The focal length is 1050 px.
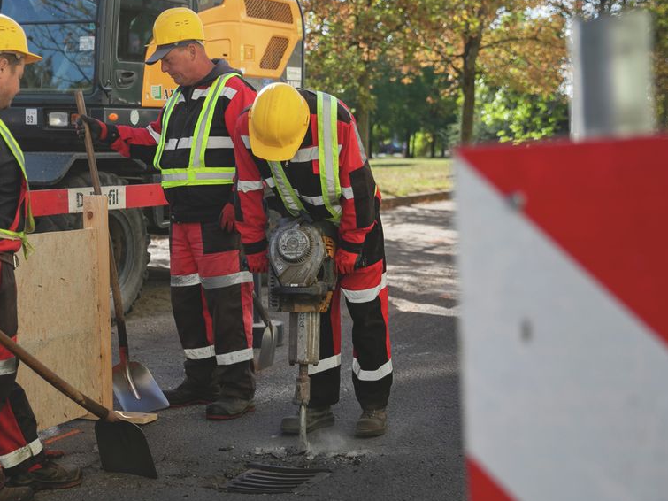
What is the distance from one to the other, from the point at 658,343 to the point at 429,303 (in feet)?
26.0

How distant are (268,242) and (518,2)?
1743 centimetres

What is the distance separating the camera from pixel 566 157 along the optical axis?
1.33m

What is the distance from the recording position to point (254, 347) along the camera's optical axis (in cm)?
684

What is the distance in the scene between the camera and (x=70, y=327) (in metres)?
5.12

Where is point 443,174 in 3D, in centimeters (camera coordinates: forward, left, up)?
(3183, -328, 227)

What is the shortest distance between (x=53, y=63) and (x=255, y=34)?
1.80 meters

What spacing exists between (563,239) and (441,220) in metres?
17.4

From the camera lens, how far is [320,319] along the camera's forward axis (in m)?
5.02

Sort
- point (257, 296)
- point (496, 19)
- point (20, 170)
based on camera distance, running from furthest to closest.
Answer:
1. point (496, 19)
2. point (257, 296)
3. point (20, 170)

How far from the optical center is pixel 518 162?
1.34m

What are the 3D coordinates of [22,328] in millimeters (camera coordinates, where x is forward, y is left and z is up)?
(4727, 1429, -360)

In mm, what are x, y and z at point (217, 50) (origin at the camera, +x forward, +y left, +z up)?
(8782, 983, 1687)

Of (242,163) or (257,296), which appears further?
(257,296)

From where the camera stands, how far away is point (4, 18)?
13.4 ft

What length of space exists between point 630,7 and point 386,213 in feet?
47.8

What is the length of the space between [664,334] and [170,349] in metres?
6.12

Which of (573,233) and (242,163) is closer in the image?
(573,233)

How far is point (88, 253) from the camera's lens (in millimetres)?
5243

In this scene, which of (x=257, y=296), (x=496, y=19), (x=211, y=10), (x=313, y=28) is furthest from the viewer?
(x=496, y=19)

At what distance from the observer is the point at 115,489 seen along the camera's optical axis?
433cm

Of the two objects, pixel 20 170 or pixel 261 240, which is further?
pixel 261 240

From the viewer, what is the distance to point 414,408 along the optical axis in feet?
18.6
